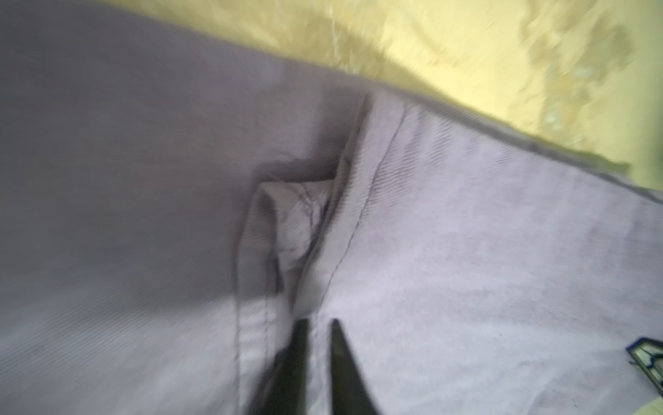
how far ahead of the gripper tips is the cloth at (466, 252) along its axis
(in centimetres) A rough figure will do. Around 4 centimetres forward.
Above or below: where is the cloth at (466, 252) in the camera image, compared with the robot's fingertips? The cloth at (466, 252) appears above the robot's fingertips in the camera image.
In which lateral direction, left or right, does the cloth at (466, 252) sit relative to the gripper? Going by the photo, right.
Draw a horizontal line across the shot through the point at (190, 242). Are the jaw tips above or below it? In the shot, the jaw tips are below the point at (190, 242).
